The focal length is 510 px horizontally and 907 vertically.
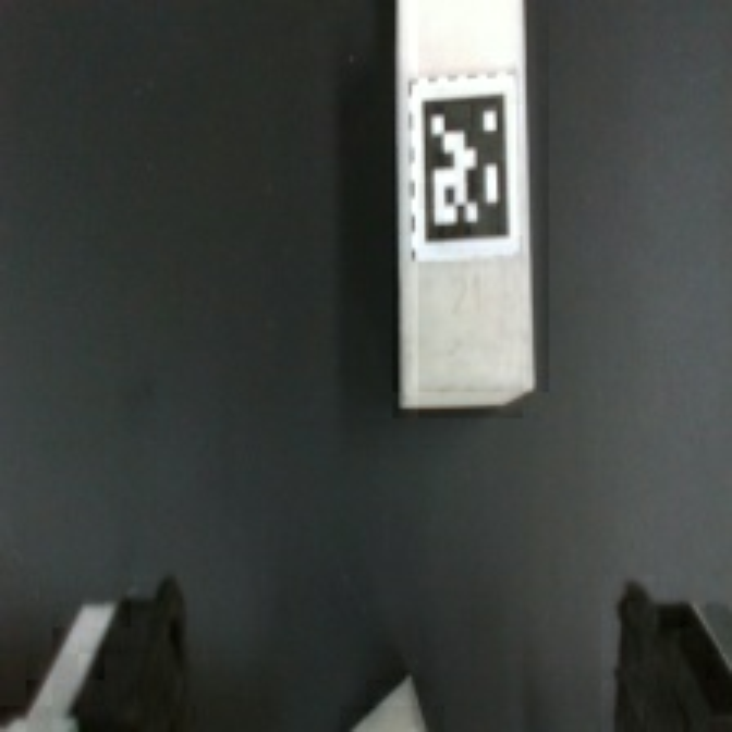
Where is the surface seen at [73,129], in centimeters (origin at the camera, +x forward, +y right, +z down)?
(15.7, -9.0, -3.9)

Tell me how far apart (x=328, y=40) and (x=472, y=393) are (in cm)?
8.0

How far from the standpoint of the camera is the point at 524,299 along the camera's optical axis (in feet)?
0.380

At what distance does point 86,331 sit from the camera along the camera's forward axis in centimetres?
15.2

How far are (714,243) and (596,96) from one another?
0.134ft

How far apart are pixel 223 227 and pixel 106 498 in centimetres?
5.5

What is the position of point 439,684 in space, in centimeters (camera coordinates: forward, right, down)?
(14.3, 1.9, 5.0)

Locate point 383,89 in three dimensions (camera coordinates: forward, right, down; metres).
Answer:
(0.154, 0.004, -0.046)

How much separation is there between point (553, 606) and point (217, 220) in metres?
0.115

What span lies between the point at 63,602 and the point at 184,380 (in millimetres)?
49

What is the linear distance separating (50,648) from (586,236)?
0.167m

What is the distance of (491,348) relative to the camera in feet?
0.377

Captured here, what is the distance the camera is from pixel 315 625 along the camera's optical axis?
14.5cm

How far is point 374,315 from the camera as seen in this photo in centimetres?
15.0

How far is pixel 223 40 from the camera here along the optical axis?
15.7 cm

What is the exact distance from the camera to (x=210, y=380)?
0.150m

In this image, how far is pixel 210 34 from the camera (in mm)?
157

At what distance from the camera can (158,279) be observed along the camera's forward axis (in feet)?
0.501
